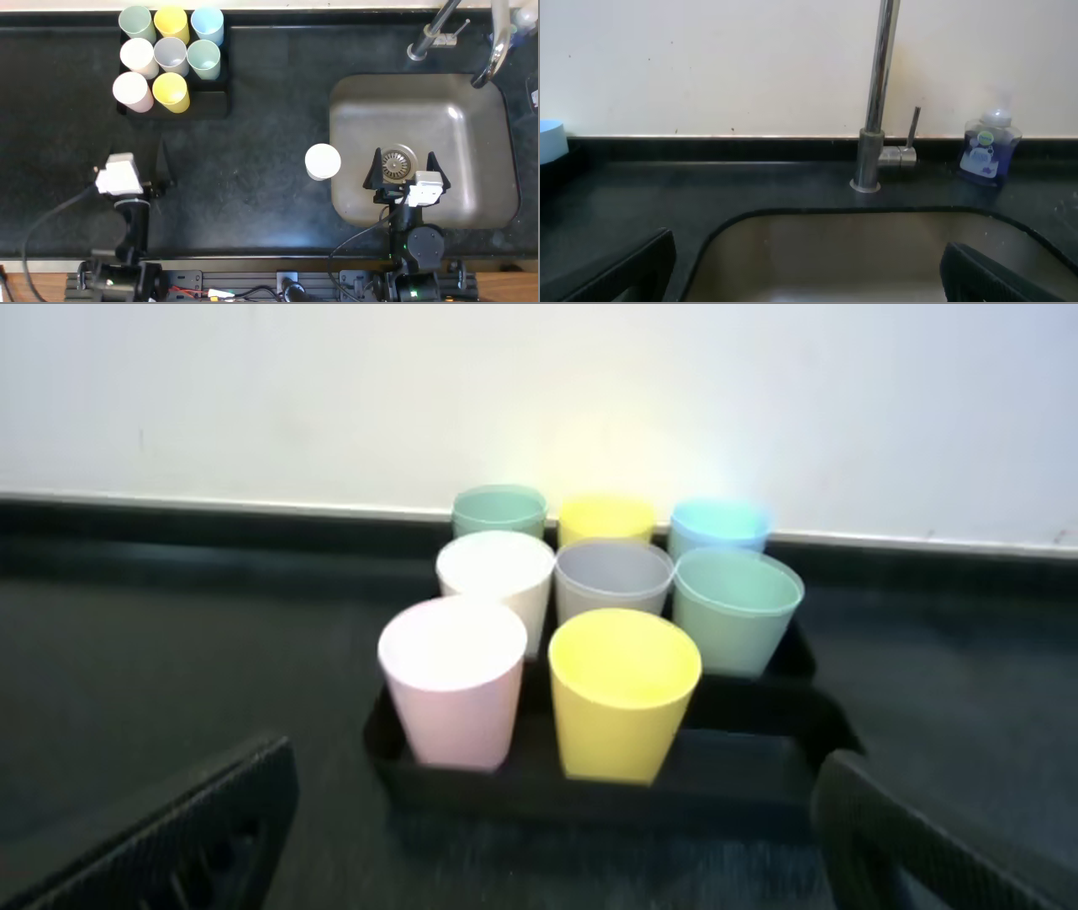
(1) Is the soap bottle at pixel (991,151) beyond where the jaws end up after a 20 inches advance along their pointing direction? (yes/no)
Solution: no
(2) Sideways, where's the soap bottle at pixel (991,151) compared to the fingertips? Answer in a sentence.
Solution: To line the gripper up with the soap bottle at pixel (991,151), it needs to move 11.2 inches right.
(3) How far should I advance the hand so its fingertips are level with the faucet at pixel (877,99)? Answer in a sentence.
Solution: The remaining forward travel before the fingers are even with the faucet at pixel (877,99) is 11.6 inches.
